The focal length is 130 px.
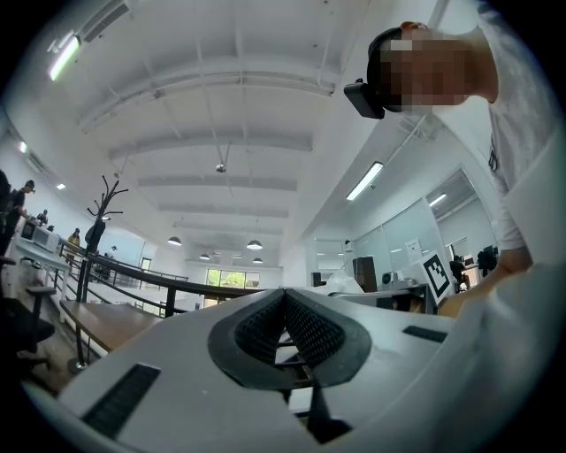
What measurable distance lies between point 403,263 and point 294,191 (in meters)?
3.853

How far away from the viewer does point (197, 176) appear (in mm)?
3883

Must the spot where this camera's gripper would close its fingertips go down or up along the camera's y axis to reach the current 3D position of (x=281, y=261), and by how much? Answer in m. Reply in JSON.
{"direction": "down", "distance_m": 1.956}

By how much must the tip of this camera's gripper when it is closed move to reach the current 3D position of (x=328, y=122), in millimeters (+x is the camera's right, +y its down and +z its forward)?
(824, -2009, 1955)

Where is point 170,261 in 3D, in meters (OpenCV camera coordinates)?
(-6.773, 2.060, 6.450)

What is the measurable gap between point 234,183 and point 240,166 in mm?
722

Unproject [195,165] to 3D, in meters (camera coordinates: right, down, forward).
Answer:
(-2.660, -1.875, 3.414)

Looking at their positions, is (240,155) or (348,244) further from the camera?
(240,155)

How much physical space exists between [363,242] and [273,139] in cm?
425.6

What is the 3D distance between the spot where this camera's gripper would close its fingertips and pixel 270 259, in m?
8.140

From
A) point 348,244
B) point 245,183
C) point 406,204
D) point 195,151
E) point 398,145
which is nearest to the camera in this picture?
point 348,244

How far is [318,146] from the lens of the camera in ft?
8.430

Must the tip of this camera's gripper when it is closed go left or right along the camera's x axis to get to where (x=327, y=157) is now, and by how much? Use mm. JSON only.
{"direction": "right", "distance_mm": 757}

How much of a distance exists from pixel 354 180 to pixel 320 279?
6.786ft

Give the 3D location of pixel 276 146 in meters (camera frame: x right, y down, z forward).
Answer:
(-0.176, -1.860, 2.815)

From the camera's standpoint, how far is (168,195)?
4.534m

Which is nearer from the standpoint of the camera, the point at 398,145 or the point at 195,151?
the point at 398,145

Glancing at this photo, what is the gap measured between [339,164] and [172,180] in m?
5.305

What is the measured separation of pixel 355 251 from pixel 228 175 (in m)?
5.198

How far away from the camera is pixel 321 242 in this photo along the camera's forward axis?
4.844m

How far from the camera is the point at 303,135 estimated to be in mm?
2748

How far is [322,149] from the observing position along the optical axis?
2395mm

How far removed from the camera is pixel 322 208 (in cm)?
239.7

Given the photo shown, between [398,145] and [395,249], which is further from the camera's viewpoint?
[395,249]

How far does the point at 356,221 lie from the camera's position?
457.4 cm

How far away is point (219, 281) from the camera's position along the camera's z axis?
24.167 feet

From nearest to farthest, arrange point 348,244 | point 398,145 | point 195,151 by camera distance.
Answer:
point 348,244 → point 398,145 → point 195,151
